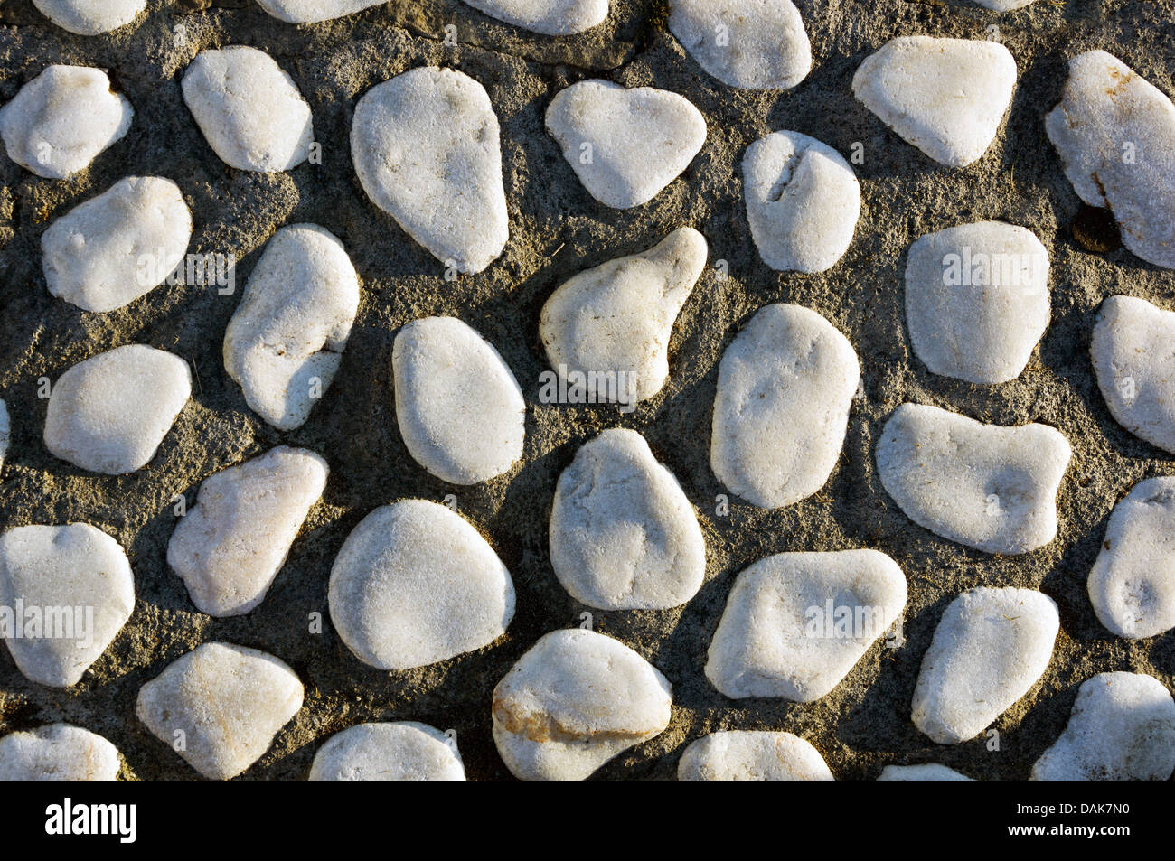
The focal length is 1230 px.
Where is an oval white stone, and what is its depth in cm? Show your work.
Position in the image: (783, 406)
Edges: (762, 507), (803, 309)
Size in pixels = sqrt((803 - 762)^2 + (507 - 309)^2) = 202 px
True size: about 6.1 cm
Distance from the camera = focal length * true size / size in pixels = 1230 * 6.1 / 202 = 37.1 cm
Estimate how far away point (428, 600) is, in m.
0.368
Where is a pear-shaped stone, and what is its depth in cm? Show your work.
Position in the image: (434, 163)
Edges: (396, 77), (481, 269)
Size in pixels = sqrt((481 - 396)^2 + (269 - 77)^2) = 210 px
True size: about 6.3 cm
Distance from the camera = focal length * true size / size in pixels = 1230 * 6.3 / 210 = 36.9 cm
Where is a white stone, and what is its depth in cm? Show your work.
Position in the image: (293, 323)
Edges: (269, 422), (318, 227)
Size in pixels = sqrt((318 - 269)^2 + (422 - 227)^2) = 201 px
True size: about 6.0 cm
Distance from the camera = focal length * true size / size in pixels = 1230 * 6.0 / 201 = 36.7 cm
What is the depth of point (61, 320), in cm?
36.7
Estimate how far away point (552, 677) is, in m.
0.370
